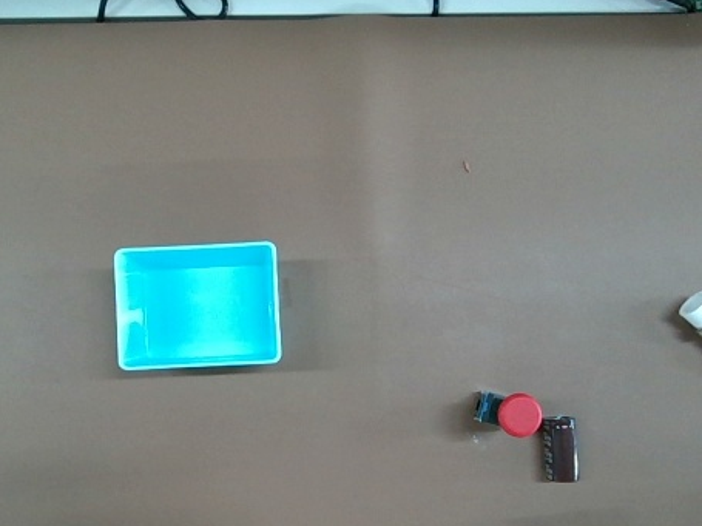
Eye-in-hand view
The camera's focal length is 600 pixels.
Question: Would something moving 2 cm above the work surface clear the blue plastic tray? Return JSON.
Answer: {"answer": false}

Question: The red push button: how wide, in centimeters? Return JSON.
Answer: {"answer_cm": 3.8}

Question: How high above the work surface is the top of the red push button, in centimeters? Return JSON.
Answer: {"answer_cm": 7.7}

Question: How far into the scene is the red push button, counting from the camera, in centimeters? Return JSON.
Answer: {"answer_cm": 51.7}

